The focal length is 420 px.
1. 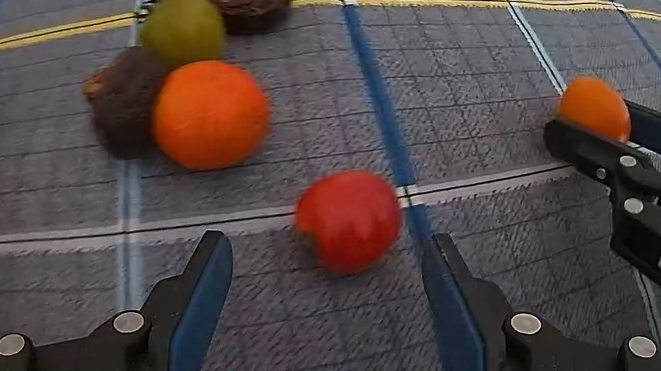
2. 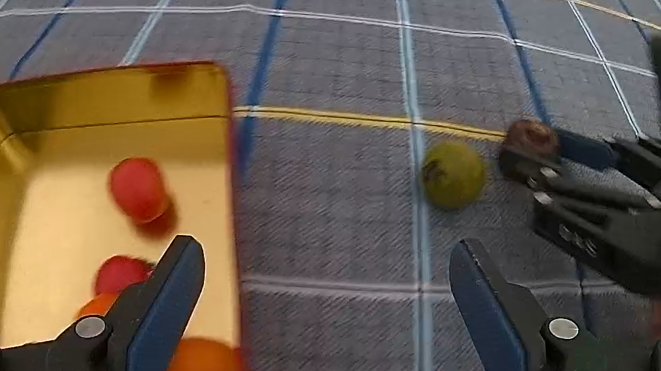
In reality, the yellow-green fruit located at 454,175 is 1.5 inches wide.
